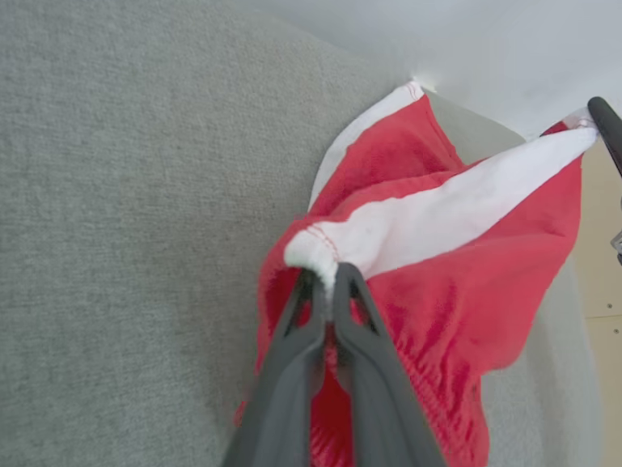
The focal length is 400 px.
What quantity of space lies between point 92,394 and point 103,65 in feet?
0.43

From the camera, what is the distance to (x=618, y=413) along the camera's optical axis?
127.1cm

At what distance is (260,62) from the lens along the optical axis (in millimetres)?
239

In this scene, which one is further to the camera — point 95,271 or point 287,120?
point 287,120

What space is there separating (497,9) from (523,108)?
462 mm

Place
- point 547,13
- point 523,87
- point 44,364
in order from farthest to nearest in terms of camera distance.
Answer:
1. point 523,87
2. point 547,13
3. point 44,364

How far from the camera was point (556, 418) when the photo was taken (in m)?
0.39

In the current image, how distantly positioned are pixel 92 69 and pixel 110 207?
62mm

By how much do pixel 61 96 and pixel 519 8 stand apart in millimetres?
705

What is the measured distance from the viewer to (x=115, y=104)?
165mm

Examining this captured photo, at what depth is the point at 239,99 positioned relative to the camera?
217mm

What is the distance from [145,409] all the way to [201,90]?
14.8cm

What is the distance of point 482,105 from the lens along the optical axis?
3.079ft

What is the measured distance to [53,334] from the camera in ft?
0.40

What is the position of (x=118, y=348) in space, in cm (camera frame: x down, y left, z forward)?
(3.9, 6.5, 13.4)

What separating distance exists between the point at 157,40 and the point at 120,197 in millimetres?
90

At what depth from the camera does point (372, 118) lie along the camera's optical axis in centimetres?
27.7

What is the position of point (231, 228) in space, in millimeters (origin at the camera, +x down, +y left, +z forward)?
(-2, 36, 182)

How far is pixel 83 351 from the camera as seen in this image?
12.7cm

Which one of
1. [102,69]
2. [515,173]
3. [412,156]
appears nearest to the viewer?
[102,69]

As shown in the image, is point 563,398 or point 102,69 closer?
point 102,69

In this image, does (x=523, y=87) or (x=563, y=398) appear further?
(x=523, y=87)

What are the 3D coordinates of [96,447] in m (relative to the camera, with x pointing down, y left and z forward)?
(0.067, 0.067, 0.121)
